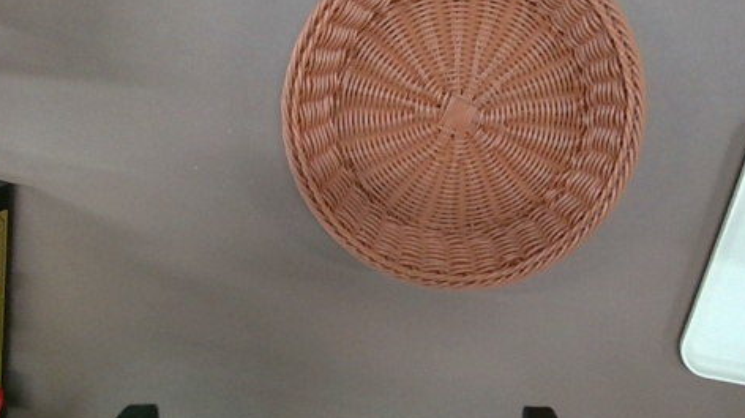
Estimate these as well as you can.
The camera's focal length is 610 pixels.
Operator question: how far should I jog the arm left/right and up/down to center on the basket near (466, 97)?
=> right by 7.9 centimetres, up by 9.6 centimetres
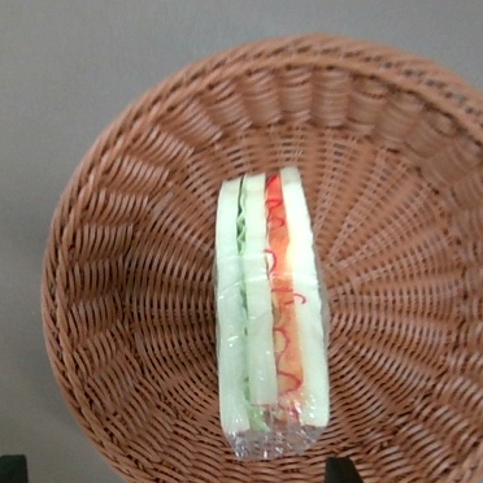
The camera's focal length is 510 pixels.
Operator question: how far should I jog the arm left/right and up/down to center on the basket near (440, 240)?
=> right by 15.1 centimetres, up by 6.5 centimetres
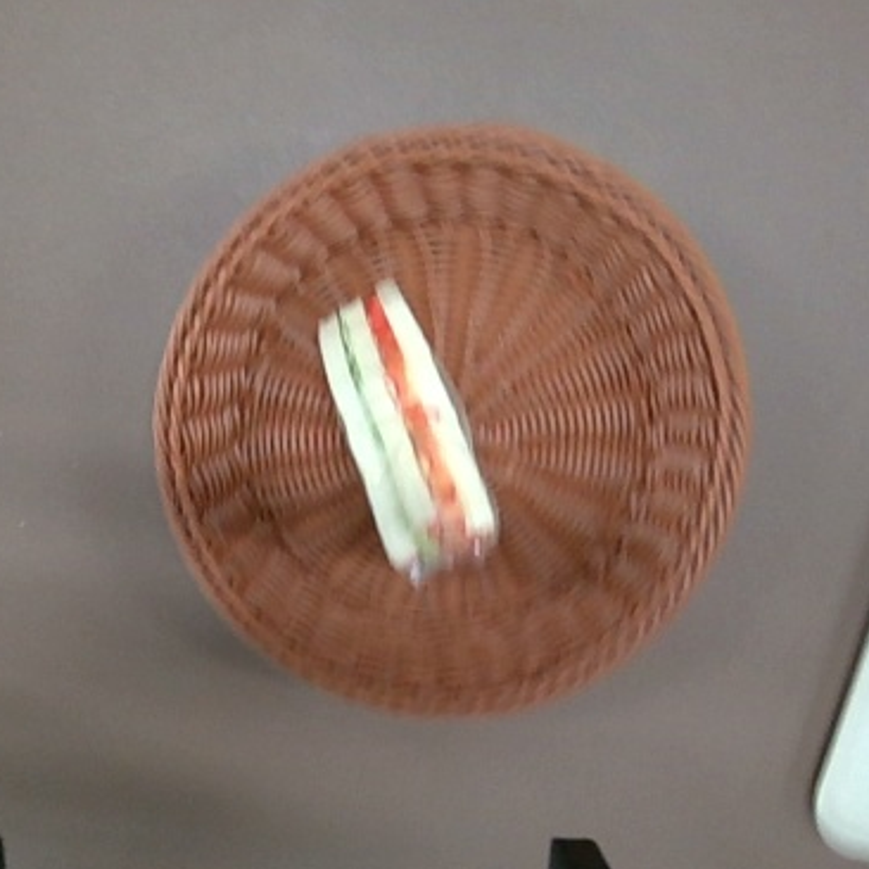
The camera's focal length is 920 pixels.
Operator question: how far should I jog the arm left/right and up/down to center on the basket near (571, 305)?
=> right by 12.7 centimetres, up by 12.8 centimetres
